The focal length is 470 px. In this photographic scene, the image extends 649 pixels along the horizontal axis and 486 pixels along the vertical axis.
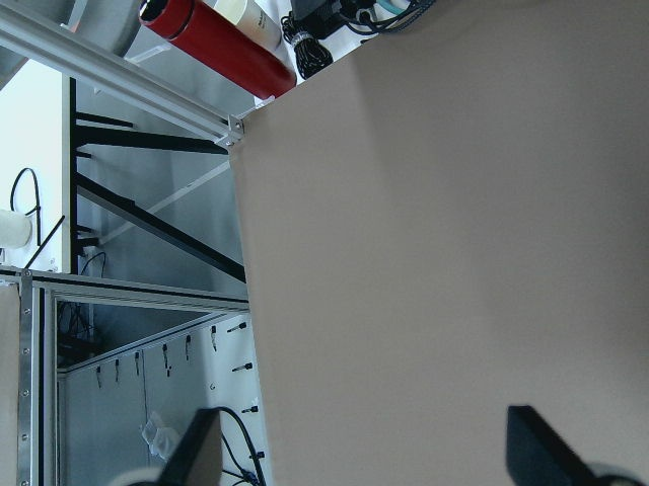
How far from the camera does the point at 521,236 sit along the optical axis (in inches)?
15.96

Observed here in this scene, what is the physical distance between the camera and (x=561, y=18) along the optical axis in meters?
0.406

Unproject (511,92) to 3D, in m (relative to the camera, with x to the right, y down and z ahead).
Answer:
(0.167, -0.137, 0.423)

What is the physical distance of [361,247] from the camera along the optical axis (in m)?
0.489

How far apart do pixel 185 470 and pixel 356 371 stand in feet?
1.258

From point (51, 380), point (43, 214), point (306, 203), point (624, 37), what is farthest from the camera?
point (43, 214)

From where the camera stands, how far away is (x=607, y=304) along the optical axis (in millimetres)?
364

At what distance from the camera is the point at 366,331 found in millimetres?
477

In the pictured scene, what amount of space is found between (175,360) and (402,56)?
1472 millimetres

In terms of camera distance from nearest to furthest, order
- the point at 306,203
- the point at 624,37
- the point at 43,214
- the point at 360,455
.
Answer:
the point at 624,37
the point at 360,455
the point at 306,203
the point at 43,214

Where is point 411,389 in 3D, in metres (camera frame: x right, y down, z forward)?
(0.081, 0.135, 0.443)

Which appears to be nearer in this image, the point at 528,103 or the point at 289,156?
the point at 528,103

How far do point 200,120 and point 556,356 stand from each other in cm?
44.8

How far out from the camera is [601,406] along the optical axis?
1.163 ft

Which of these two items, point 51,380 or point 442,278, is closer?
point 442,278

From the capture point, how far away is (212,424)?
5.02 inches

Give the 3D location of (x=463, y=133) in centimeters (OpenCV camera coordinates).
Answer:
(13.0, -10.5, 44.2)

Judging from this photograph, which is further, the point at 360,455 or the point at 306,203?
the point at 306,203

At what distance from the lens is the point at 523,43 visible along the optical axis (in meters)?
0.421

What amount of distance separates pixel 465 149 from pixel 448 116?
0.038m

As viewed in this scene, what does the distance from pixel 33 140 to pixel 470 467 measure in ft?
3.870

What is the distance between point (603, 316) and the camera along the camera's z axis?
36.4 centimetres

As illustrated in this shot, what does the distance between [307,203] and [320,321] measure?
133 millimetres
